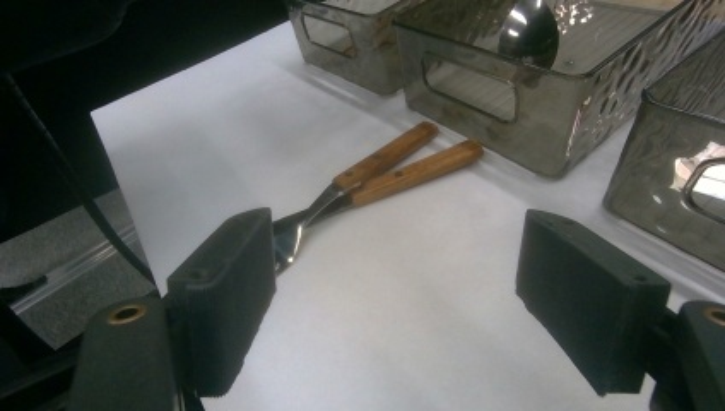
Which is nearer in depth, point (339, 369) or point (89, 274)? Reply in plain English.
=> It's point (339, 369).
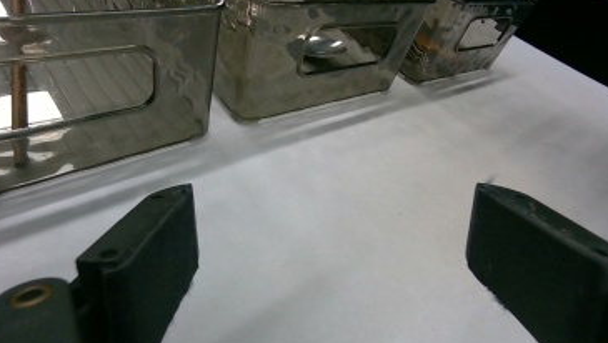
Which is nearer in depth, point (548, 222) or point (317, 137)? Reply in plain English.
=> It's point (548, 222).
